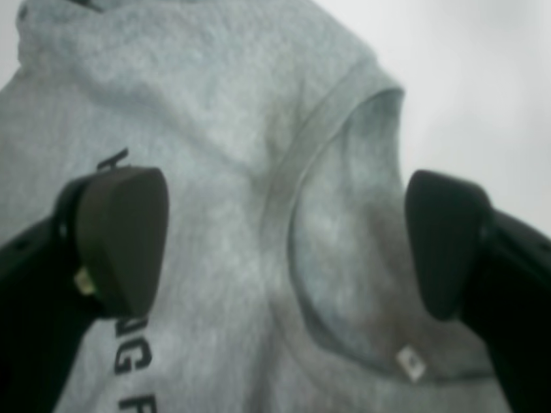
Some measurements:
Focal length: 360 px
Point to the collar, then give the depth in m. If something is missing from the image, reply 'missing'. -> (316, 139), 0.208 meters
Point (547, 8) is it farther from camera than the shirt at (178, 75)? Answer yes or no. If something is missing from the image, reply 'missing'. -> No
